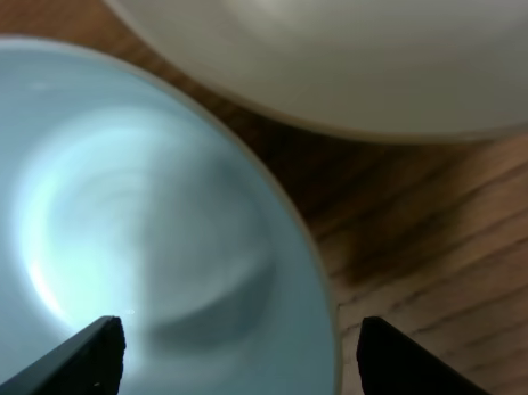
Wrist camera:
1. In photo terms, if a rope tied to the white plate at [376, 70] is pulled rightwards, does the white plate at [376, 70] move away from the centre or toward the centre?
away from the centre
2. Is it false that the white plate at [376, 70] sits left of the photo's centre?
yes
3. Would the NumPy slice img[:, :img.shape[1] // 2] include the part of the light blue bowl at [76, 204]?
yes
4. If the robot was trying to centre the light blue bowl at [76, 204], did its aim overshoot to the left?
no
